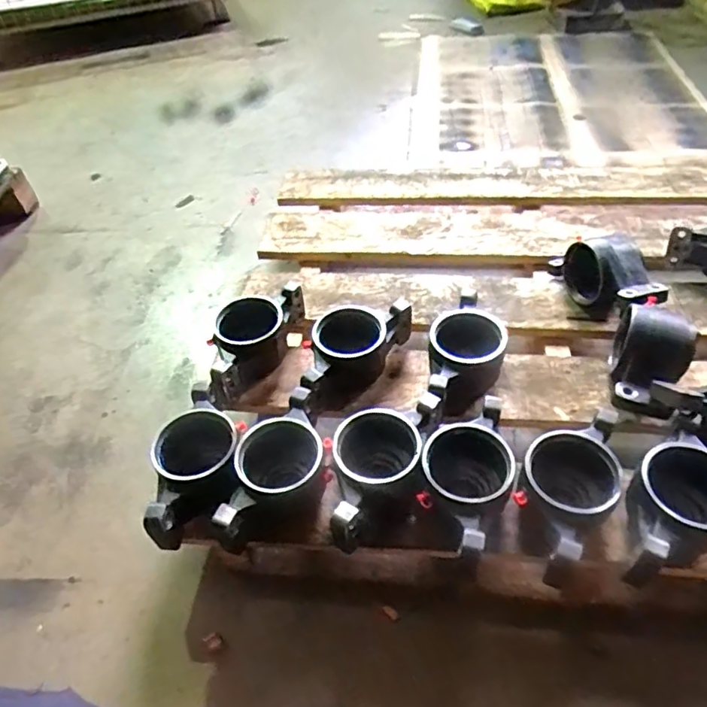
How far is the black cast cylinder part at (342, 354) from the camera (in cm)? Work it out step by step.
Opposite edges: (400, 299), (305, 420)
True span ≈ 24.7 cm
Apparent span = √((400 − 305)² + (420 − 299)²) = 154 px
Focal length ≈ 550 px
Distance from the camera = focal length × true span / apparent span = 550 × 24.7 / 154 = 88.2 cm
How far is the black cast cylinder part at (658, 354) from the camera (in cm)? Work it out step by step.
Opposite edges: (666, 309), (632, 411)
True span ≈ 16.3 cm
Apparent span = √((666 − 632)² + (411 − 309)²) = 108 px
Distance from the camera = focal length × true span / apparent span = 550 × 16.3 / 108 = 83.0 cm
